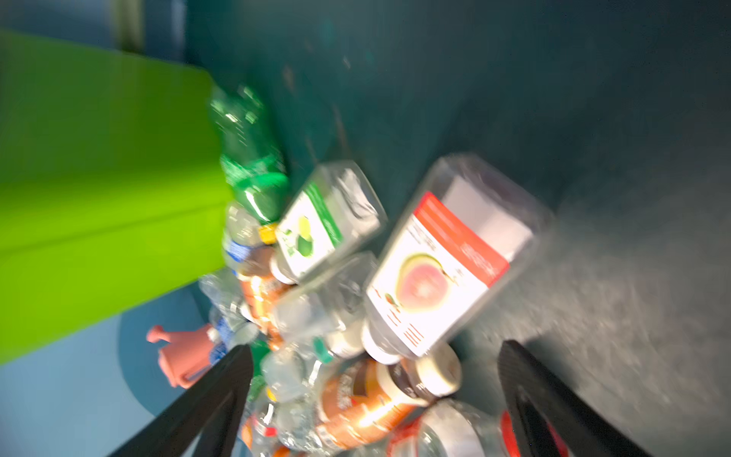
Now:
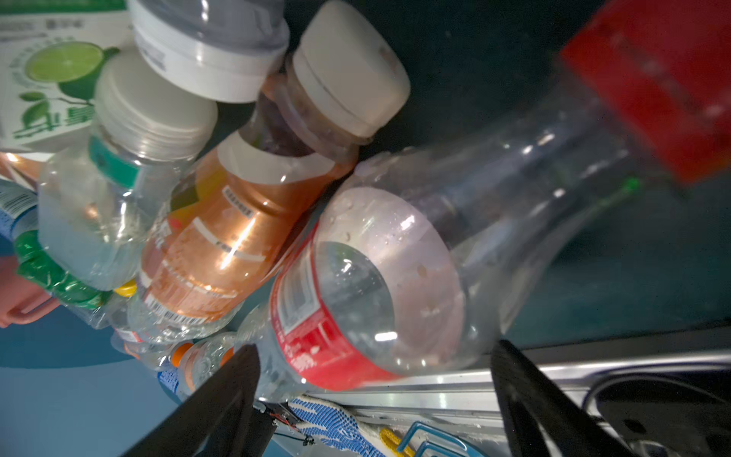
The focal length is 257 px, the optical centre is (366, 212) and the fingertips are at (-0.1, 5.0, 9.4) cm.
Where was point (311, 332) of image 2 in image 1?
out of view
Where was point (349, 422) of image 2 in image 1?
out of view
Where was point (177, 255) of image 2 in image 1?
[350, 416]
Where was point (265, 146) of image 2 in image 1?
[402, 389]
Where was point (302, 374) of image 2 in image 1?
out of view
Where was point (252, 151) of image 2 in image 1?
[397, 389]
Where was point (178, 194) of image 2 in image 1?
[356, 387]
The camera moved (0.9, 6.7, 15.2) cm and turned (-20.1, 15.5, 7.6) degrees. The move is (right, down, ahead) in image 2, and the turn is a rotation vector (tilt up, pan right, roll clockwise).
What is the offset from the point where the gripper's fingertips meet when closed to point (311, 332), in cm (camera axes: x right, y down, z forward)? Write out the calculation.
In image 1: out of view, so can't triangulate
Depth by eye: about 7.6 cm
Right of the camera: about -1.6 cm
Down from the camera: about 3.3 cm
From the fingertips = (right, down, depth) - fingertips = (-1.6, 3.3, 7.6) - (-0.1, 5.0, 9.4) = (-1.5, -1.7, -1.8) cm
Would closing now pinch that exact spot? no
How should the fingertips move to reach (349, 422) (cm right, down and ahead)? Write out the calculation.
In image 1: out of view, so can't triangulate
Depth by eye: about 27.9 cm
Right of the camera: about -1.9 cm
Down from the camera: about 21.4 cm
From the fingertips = (right, down, depth) - fingertips = (-1.9, 21.4, 27.9) - (-0.1, 5.0, 9.4) = (-1.8, 16.4, 18.5) cm
Would closing now pinch that exact spot? no
